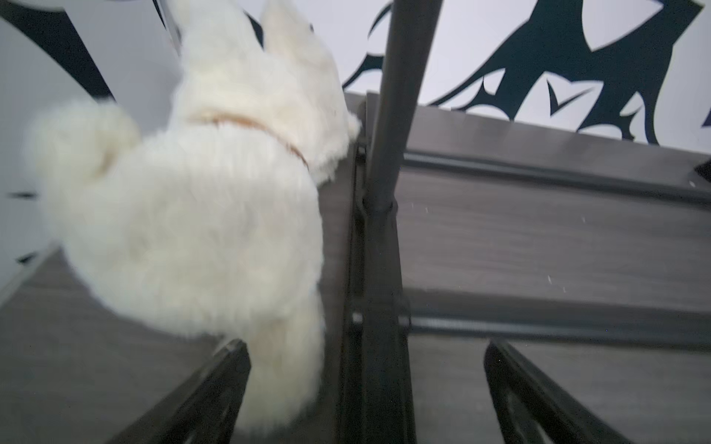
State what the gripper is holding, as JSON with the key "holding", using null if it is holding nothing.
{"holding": null}
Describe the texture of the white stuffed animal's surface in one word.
Fluffy
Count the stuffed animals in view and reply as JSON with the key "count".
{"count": 1}
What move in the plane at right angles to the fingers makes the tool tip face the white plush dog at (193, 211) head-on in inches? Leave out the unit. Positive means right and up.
[-2.7, +1.7]
